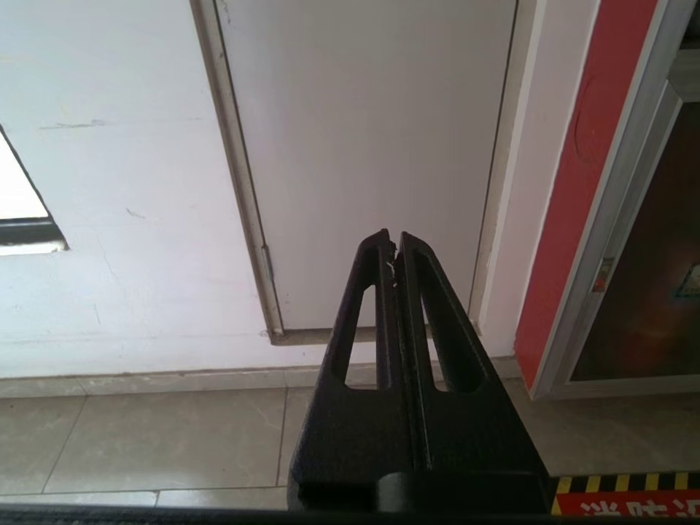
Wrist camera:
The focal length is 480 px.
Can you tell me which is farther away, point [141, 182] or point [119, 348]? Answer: Point [119, 348]
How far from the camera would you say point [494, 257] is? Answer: 111.2 cm
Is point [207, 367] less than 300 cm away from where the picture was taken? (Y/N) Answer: Y
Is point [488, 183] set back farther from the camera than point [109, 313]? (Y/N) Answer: N
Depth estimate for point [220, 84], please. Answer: 88.3 cm
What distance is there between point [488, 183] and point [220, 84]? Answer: 57.7 cm
